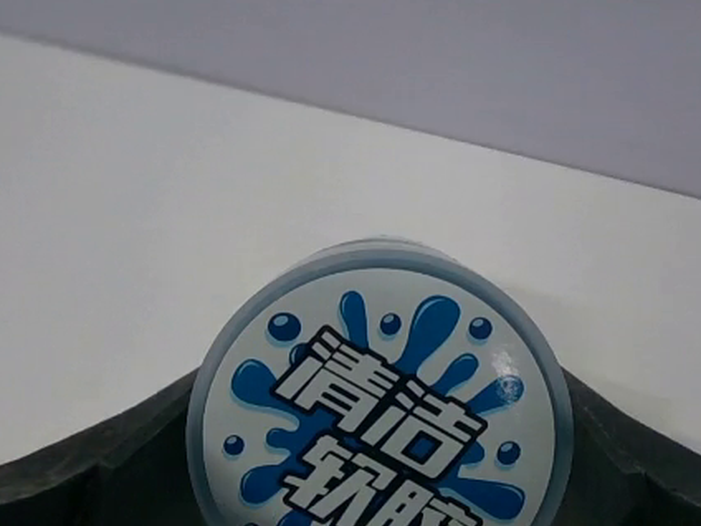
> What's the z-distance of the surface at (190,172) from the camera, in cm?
About 54.2 cm
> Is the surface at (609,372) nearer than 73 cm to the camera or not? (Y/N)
Y
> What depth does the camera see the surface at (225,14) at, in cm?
About 50.1 cm
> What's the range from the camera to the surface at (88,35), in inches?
About 23.8 in
